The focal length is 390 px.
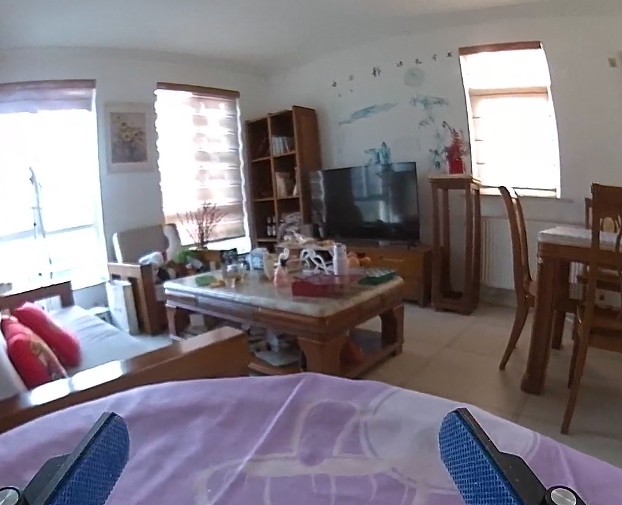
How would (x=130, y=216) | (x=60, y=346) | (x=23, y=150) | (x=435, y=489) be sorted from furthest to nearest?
(x=130, y=216), (x=23, y=150), (x=60, y=346), (x=435, y=489)

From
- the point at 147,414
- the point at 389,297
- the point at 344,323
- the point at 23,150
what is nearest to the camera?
the point at 147,414

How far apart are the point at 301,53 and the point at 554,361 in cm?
405.4

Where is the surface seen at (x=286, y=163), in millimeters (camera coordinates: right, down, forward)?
(-268, -1019, 4362)

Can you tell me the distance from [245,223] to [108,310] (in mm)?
2012

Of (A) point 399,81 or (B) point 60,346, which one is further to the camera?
(A) point 399,81

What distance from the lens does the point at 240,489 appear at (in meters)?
0.230

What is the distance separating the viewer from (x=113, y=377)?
0.799 metres

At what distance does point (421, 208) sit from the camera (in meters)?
3.479

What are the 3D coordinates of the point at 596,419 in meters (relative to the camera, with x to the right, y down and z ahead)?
(1.337, 0.687, 1.298)

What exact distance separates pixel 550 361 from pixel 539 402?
52.4cm

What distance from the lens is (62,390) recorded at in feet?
2.364

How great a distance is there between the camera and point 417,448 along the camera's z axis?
0.258 m

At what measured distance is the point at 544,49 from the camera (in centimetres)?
264.8

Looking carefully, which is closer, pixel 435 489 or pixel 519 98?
pixel 435 489

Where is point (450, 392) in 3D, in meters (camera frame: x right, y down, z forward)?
(0.704, 0.666, 1.745)

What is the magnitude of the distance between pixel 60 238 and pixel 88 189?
1.762 ft

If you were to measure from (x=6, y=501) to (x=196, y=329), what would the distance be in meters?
2.608

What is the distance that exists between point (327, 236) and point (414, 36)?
7.698ft

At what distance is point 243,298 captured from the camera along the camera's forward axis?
2.022 meters

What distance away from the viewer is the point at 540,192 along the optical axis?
296.0 cm

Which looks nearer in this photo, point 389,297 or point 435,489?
point 435,489

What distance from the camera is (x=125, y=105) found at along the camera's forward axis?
340.7 cm
